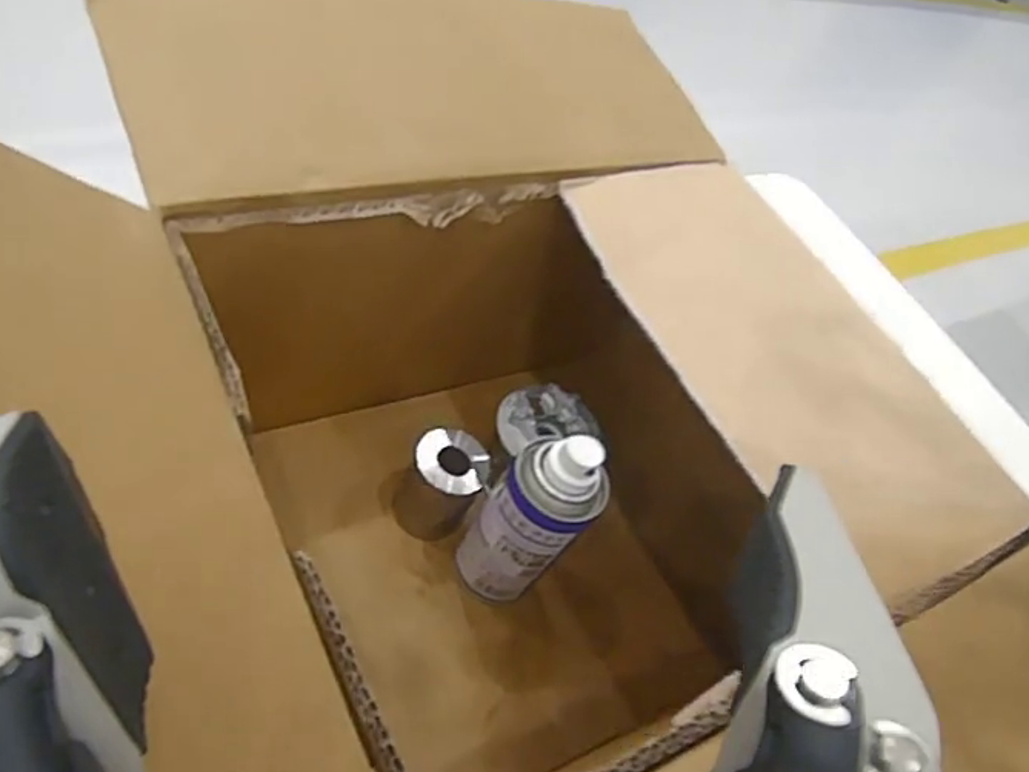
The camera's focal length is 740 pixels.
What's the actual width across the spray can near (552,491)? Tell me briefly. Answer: Roughly 4 cm.
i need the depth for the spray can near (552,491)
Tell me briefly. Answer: About 31 cm.
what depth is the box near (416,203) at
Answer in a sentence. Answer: The camera is 32 cm from the box near (416,203).
